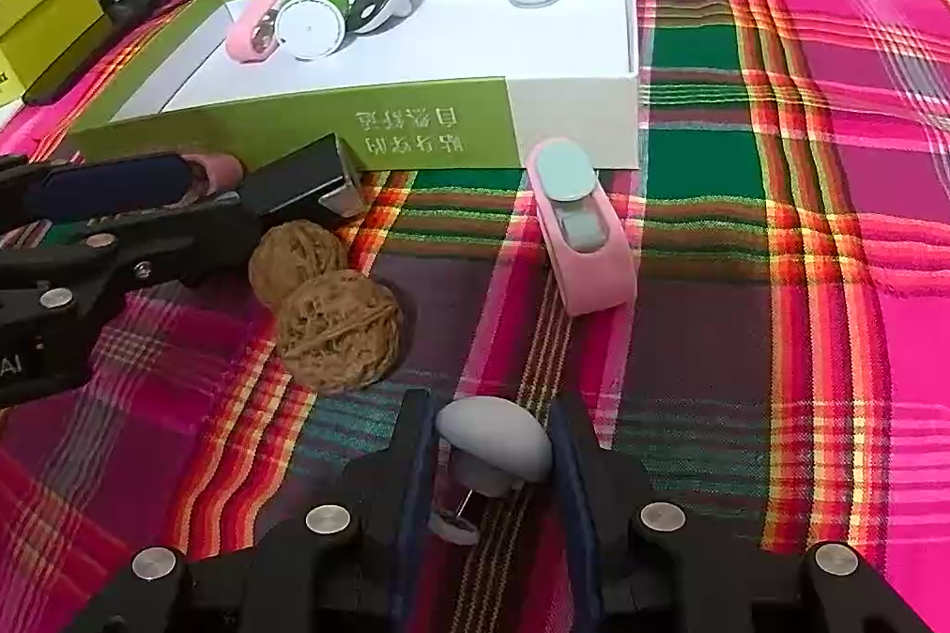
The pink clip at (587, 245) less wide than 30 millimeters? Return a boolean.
true
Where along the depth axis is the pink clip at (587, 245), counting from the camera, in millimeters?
The z-distance from the camera to the pink clip at (587, 245) is 138 millimeters.
